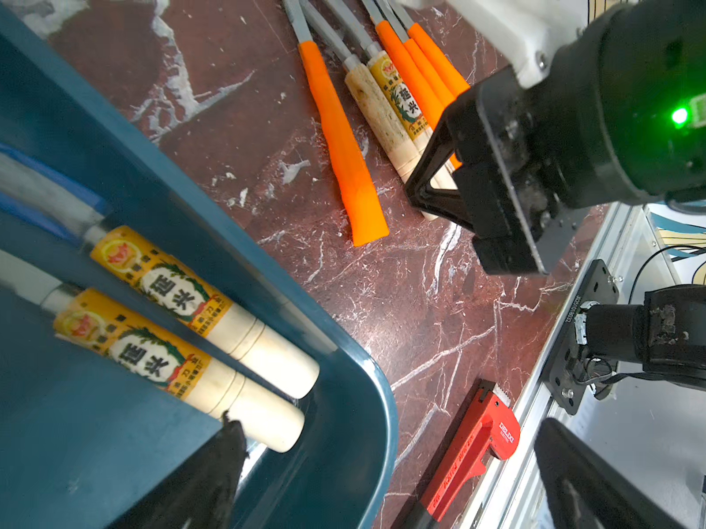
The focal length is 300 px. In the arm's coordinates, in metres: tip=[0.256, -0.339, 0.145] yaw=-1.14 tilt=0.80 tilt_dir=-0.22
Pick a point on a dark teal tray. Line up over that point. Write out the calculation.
Dark teal tray: at (79, 436)
Spot straight below the gripper: (303, 374)
Error right in the picture: about -0.100 m
Error up in the picture: about -0.020 m
Picture right, in the arm's axes = (cos(yaw), sin(yaw)) = (cos(-1.14), sin(-1.14)) = (0.418, -0.909)
Picture up, in the arm's axes = (-sin(yaw), cos(yaw)) = (0.909, 0.418)
Move = error right * picture right + error up * picture up = -0.100 * (0.418, -0.909) + (-0.020) * (0.909, 0.418) = (-0.060, 0.083) m
New position = tip + move = (0.256, -0.339) + (-0.060, 0.083) = (0.196, -0.256) m
Distance to move = sqrt((-0.060)^2 + 0.083^2) = 0.102 m
Already lined up (within 0.02 m)? 0.102 >= 0.02, so no
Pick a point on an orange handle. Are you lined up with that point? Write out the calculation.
Orange handle: at (370, 228)
Spot straight below the gripper: (303, 374)
Error right in the picture: about 0.053 m
Error up in the picture: about 0.094 m
Picture right, in the arm's axes = (cos(yaw), sin(yaw)) = (cos(-1.14), sin(-1.14)) = (0.418, -0.909)
Picture up, in the arm's axes = (-sin(yaw), cos(yaw)) = (0.909, 0.418)
Move = error right * picture right + error up * picture up = 0.053 * (0.418, -0.909) + 0.094 * (0.909, 0.418) = (0.108, -0.009) m
New position = tip + move = (0.256, -0.339) + (0.108, -0.009) = (0.364, -0.348) m
Distance to move = sqrt(0.108^2 + (-0.009)^2) = 0.108 m
Lined up (within 0.02 m)? 0.108 >= 0.02, so no
